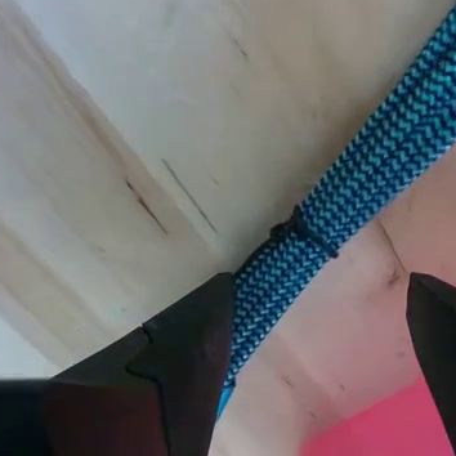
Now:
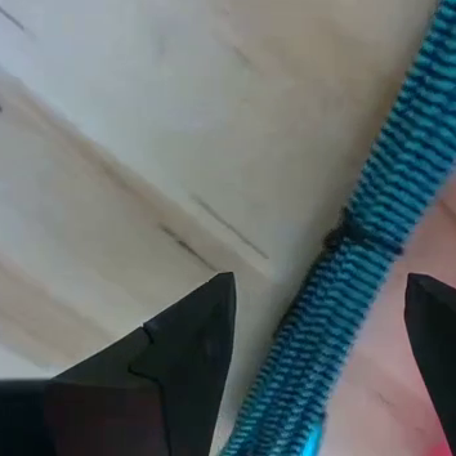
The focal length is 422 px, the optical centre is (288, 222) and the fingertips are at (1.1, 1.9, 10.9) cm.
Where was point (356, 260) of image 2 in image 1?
[296, 254]
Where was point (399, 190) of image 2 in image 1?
[347, 203]
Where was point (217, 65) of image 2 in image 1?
[213, 48]
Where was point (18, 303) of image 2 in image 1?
out of view
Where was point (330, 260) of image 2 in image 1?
[273, 249]
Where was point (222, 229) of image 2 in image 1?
[181, 197]
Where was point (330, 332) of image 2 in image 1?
[257, 311]
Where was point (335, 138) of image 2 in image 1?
[300, 143]
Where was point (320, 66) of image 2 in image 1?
[304, 74]
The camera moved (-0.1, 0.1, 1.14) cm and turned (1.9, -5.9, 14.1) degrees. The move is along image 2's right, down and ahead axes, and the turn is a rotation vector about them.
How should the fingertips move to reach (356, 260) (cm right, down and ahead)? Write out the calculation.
Same point in image 1: (296, 254)
Lens distortion: small
With the camera's turn undone = (296, 254) rotated by (-1.9, 5.9, -14.1) degrees = (349, 260)
Parallax in x = 349 − 356 = -7 px, too small to triangulate
Estimated depth ≈ 9.5 cm
Right of the camera = (x − centre x) × depth / focal length = (356 − 288) × 9.5 / 422 = 1.5 cm
Down from the camera = (y − centre y) × depth / focal length = (260 − 222) × 9.5 / 422 = 0.9 cm
Offset = (right, down, depth) − fingertips = (1.5, 0.9, 9.5) − (1.1, 1.9, 10.9) = (0.4, -1.0, -1.4) cm
Would the fingertips close on that exact spot? maybe
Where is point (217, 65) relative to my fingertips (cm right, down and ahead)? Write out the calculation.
Same point in image 1: (213, 48)
Lens distortion: small
With the camera's turn undone = (213, 48) rotated by (-1.9, 5.9, -14.1) degrees = (220, 84)
Parallax in y = 84 − 65 = 19 px
Pixels from centre = 84 − 222 = -138 px
Depth = (focal length × move down − pixels from centre × move ahead) / parallax = (422 × 0.1 − (-138) × 1.14) / 19 = (42.2 − (-157.32)) / 19 = 199.52 / 19 = 10.5 cm
Right of the camera = (x − centre x) × depth / focal length = (217 − 288) × 10.5 / 422 = -1.8 cm
Down from the camera = (y − centre y) × depth / focal length = (65 − 222) × 10.5 / 422 = -3.9 cm
Offset = (right, down, depth) − fingertips = (-1.8, -3.9, 10.5) − (1.1, 1.9, 10.9) = (-2.9, -5.8, -0.4) cm
Would the fingertips close on that exact spot? no
